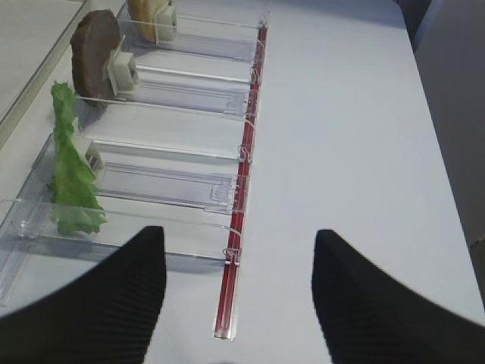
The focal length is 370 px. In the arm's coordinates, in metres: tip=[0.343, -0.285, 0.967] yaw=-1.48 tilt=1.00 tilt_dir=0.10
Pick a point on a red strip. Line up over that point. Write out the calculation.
Red strip: pixel (229, 278)
Going straight down, the gripper lands at: (244, 347)
Error right in the picture ≈ -0.011 m
Error up in the picture ≈ 0.048 m
Picture right, in the arm's axes = (cos(yaw), sin(yaw)) = (cos(-1.48), sin(-1.48)) = (0.091, -0.996)
Picture up, in the arm's axes = (-sin(yaw), cos(yaw)) = (0.996, 0.091)
Move = error right · picture right + error up · picture up = -0.011 · (0.091, -0.996) + 0.048 · (0.996, 0.091) = (0.047, 0.015) m
Target = tip + move = (0.343, -0.285) + (0.047, 0.015) = (0.390, -0.270) m
Length of the move = √(0.047² + 0.015²) = 0.049 m
Lined up before moving (within 0.02 m)? 0.049 ≥ 0.02, so no
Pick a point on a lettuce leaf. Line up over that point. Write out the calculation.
Lettuce leaf: pixel (73, 185)
Going straight down, the gripper lands at: (244, 347)
Error right in the picture ≈ -0.119 m
Error up in the picture ≈ 0.091 m
Picture right, in the arm's axes = (cos(yaw), sin(yaw)) = (cos(-1.48), sin(-1.48)) = (0.091, -0.996)
Picture up, in the arm's axes = (-sin(yaw), cos(yaw)) = (0.996, 0.091)
Move = error right · picture right + error up · picture up = -0.119 · (0.091, -0.996) + 0.091 · (0.996, 0.091) = (0.080, 0.127) m
Target = tip + move = (0.343, -0.285) + (0.080, 0.127) = (0.423, -0.158) m
Length of the move = √(0.080² + 0.127²) = 0.150 m
Lined up before moving (within 0.02 m)? 0.150 ≥ 0.02, so no
